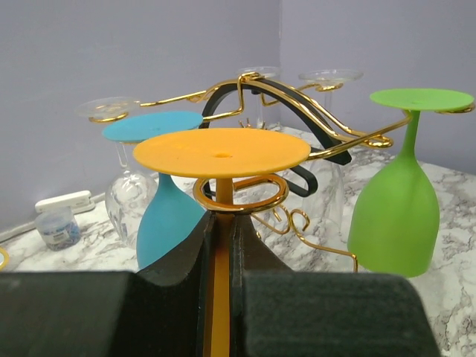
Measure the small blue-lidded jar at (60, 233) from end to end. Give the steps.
Actual size ≈ 7.3 cm
Edge pixels: (50, 210), (66, 247)
Size in the image = √((66 - 50)² + (247 - 210)²) = 40 px
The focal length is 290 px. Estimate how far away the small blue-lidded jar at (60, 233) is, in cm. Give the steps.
Depth = focal length × actual size / size in the image = 290 × 7.3 / 40 = 52.9 cm
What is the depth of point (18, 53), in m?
0.50
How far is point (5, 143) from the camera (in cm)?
52.7
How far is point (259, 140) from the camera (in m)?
0.14
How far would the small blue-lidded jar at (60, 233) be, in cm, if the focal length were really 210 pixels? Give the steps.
Depth = focal length × actual size / size in the image = 210 × 7.3 / 40 = 38.3 cm
